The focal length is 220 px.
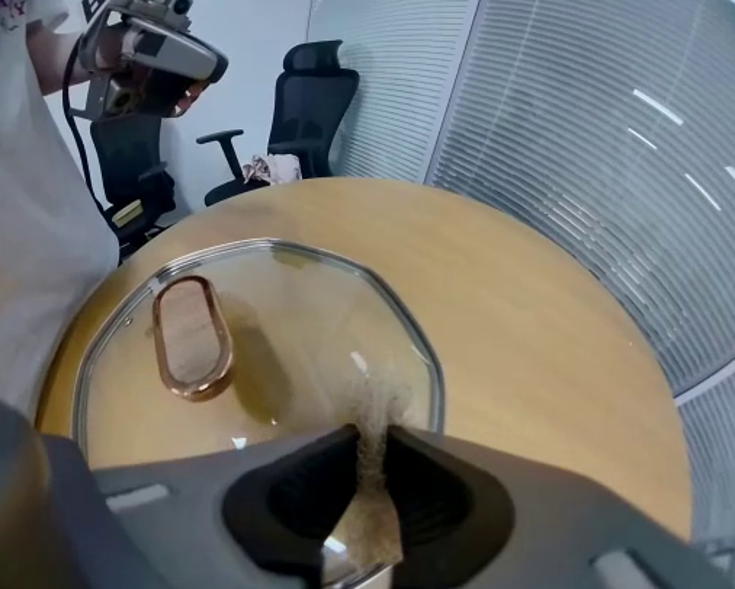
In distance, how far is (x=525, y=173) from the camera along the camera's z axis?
1.662 ft

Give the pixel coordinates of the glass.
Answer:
(288, 323)

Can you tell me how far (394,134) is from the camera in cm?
80.9

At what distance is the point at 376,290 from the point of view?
0.729ft

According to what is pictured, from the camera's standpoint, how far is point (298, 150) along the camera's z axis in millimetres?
686

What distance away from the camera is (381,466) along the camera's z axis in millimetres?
87

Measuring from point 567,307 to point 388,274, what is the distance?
30.3 cm

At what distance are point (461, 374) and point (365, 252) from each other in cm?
17.6

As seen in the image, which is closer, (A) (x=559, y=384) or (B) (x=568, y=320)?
(A) (x=559, y=384)

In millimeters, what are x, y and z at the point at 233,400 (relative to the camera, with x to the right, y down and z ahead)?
(-95, 72, 129)

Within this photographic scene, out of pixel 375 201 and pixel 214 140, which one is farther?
pixel 214 140

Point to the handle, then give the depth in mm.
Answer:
(188, 335), 86 mm

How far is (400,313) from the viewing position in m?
0.202

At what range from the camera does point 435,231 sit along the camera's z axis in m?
0.342

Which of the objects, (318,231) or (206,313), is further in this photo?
(318,231)

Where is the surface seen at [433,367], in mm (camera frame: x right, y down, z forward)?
(54, 59, 167)

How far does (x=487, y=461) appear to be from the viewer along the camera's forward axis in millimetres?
56

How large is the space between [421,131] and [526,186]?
427 millimetres

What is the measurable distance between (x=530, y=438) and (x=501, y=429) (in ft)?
0.110
